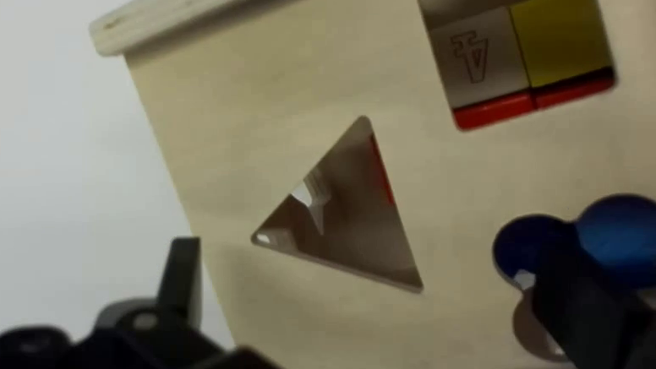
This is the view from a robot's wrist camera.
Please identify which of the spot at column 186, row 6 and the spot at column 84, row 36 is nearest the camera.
The spot at column 186, row 6, I think.

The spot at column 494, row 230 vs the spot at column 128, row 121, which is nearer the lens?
The spot at column 494, row 230 is nearer.

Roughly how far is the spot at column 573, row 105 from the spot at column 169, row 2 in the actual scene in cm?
I'd say 9.9 cm.

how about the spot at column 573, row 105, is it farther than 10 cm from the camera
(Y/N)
Y

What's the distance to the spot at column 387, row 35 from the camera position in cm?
15.5 cm.

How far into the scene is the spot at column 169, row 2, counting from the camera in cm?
Depth: 14.9 cm.

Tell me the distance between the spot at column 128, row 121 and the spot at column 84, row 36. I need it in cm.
Roughly 4.9 cm in a straight line.

